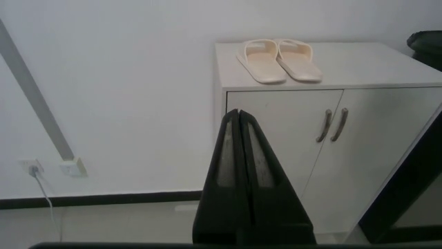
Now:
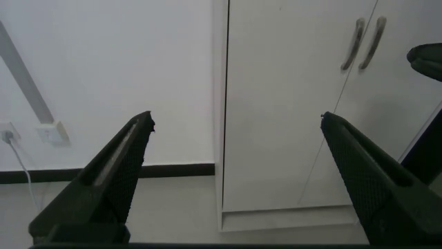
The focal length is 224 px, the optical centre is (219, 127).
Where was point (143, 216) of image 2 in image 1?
[152, 238]
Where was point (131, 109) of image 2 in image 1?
[142, 148]
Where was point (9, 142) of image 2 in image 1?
[34, 176]
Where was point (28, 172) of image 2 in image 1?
[49, 198]
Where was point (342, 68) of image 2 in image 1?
[317, 141]
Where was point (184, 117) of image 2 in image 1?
[187, 154]
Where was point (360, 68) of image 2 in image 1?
[332, 140]
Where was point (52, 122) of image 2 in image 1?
[72, 158]
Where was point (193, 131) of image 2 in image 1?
[195, 165]
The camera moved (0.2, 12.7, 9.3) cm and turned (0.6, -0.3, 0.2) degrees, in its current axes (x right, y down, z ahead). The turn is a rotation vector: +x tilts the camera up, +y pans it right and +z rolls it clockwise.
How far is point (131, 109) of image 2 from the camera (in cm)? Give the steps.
Same point in image 1: (142, 148)
Lens distortion: small
Without the rotation = (142, 148) rotated by (-0.6, 0.3, -0.2) degrees = (143, 151)
Disparity in y = 151 − 109 = 42 px
Pixels from centre = 151 − 127 = 24 px
Depth = (focal length × move down − pixels from centre × move ahead) / disparity = (224 × 12.7 − 24 × 9.3) / 42 = (2844.8 − 223.2) / 42 = 2621.6 / 42 = 62.4 cm
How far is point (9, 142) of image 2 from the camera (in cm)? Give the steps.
Same point in image 1: (34, 176)
Lens distortion: small
Without the rotation = (34, 176) rotated by (-0.6, 0.3, -0.2) degrees = (36, 179)
Disparity in y = 179 − 142 = 37 px
Pixels from centre = 179 − 127 = 52 px
Depth = (focal length × move down − pixels from centre × move ahead) / disparity = (224 × 12.7 − 52 × 9.3) / 37 = (2844.8 − 483.6) / 37 = 2361.2 / 37 = 63.8 cm
